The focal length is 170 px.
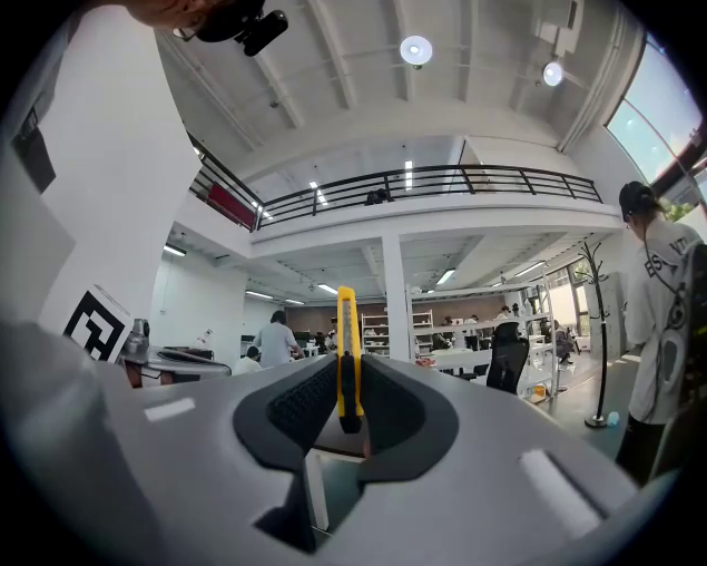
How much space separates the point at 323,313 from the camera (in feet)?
17.361

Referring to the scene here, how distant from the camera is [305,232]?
7.675 feet

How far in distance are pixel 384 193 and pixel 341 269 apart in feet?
6.572

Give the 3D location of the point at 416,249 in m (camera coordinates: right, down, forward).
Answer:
(1.156, -0.615, 2.910)

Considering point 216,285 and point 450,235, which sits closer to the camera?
point 450,235

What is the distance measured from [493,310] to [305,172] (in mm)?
7913

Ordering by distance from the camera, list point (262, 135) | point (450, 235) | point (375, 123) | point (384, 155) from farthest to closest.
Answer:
1. point (384, 155)
2. point (262, 135)
3. point (375, 123)
4. point (450, 235)

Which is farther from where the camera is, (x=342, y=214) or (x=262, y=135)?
(x=262, y=135)

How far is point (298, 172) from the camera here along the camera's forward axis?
4817 mm

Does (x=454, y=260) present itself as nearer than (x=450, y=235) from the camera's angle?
No

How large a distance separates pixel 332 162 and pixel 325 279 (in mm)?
3685

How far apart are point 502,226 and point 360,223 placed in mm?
1870

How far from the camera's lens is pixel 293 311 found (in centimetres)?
551.9

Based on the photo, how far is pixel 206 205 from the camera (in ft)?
5.913

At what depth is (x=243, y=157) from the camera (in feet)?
11.672

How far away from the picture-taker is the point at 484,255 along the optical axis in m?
3.000

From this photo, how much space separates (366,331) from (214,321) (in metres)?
5.014

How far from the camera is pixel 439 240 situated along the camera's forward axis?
2590mm

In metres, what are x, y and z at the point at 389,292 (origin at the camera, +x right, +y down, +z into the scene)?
(0.400, 0.107, 1.857)

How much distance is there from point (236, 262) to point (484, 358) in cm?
417.1

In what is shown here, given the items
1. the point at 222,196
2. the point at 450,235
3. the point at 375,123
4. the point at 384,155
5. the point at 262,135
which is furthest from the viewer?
the point at 384,155

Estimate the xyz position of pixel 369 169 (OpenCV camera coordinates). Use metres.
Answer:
(0.516, -3.692, 4.836)

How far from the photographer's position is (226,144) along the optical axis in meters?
3.028
